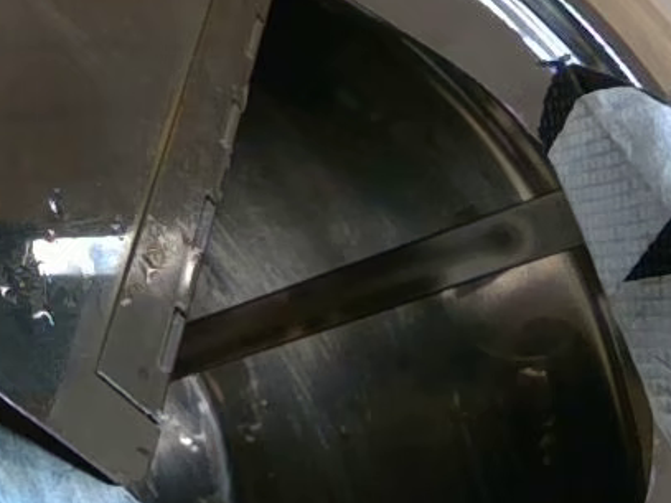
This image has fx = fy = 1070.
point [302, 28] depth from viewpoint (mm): 252
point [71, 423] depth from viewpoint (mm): 166
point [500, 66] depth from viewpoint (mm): 276
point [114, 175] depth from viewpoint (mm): 183
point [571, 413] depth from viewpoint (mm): 244
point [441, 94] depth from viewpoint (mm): 269
